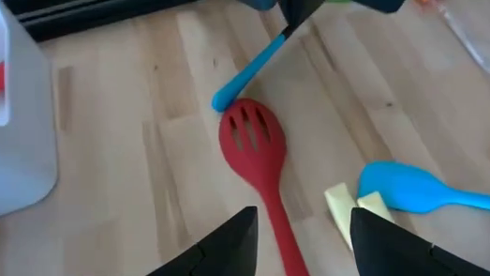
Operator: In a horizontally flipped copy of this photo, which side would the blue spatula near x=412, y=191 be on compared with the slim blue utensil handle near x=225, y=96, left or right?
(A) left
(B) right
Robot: (A) left
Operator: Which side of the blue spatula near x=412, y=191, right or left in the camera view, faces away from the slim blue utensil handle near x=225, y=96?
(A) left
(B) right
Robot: (B) right
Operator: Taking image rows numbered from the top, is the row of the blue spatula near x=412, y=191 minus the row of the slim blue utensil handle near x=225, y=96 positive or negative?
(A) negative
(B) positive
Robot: (B) positive
